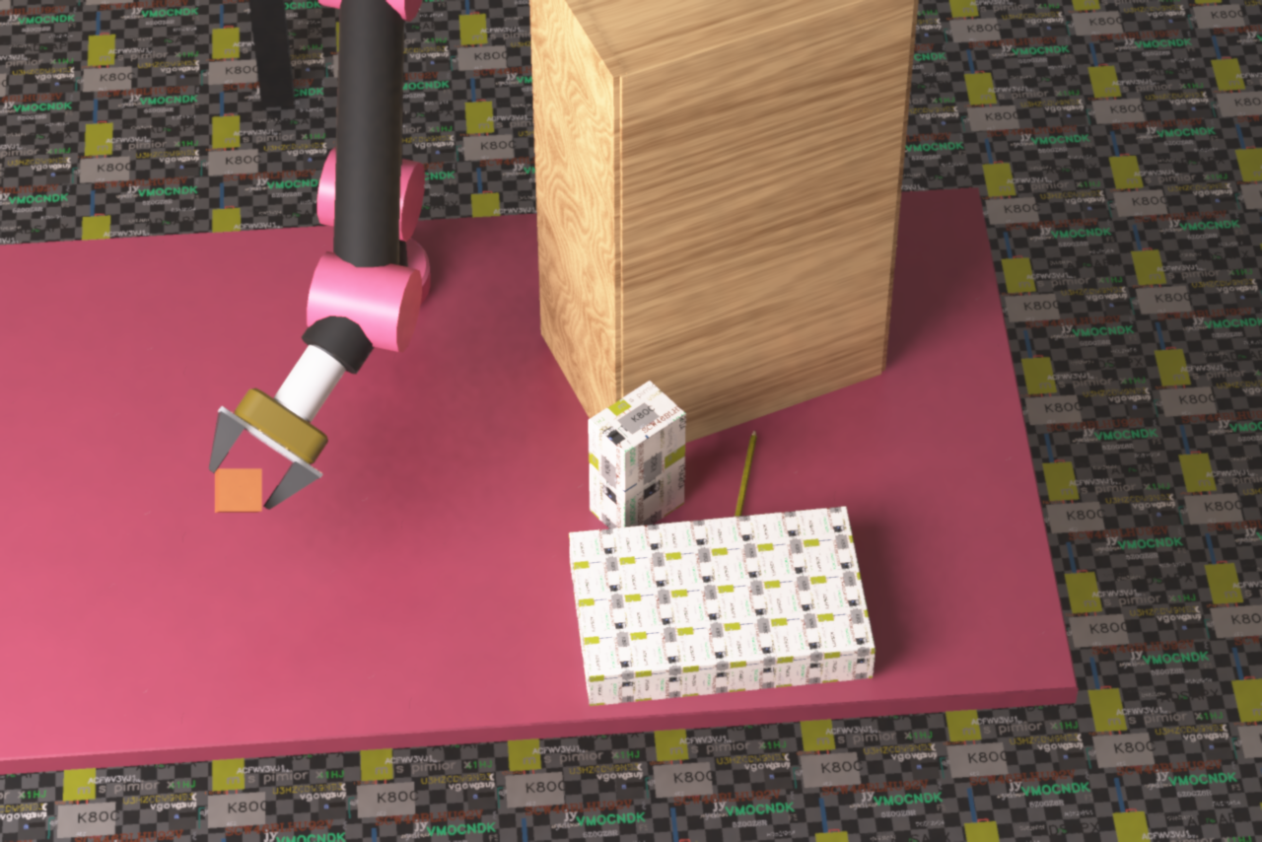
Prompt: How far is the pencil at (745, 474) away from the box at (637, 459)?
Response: 0.19 m.

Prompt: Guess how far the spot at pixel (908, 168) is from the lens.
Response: 5.25 m.

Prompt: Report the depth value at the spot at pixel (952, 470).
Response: 3.77 m.

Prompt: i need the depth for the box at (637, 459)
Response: 3.61 m.

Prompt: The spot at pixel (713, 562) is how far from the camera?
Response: 3.62 m.

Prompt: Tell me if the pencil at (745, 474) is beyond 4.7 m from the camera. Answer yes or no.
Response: No.

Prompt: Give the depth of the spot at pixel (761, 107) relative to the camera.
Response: 3.42 m.

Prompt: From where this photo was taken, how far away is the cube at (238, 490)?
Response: 3.51 m.

